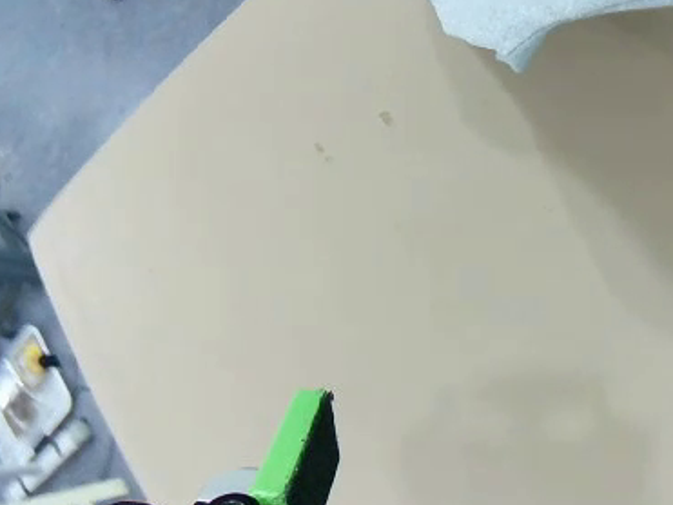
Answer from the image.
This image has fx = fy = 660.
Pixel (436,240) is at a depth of 45.2 centimetres.
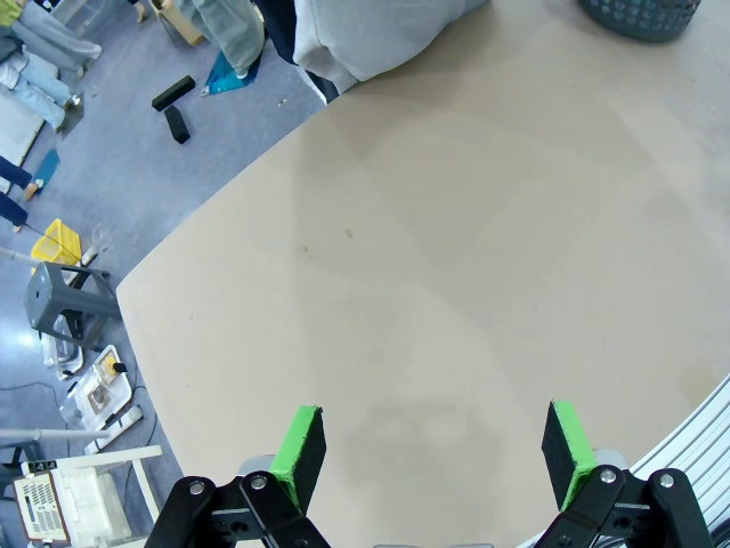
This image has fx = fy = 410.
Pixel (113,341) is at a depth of 168.9 centimetres.
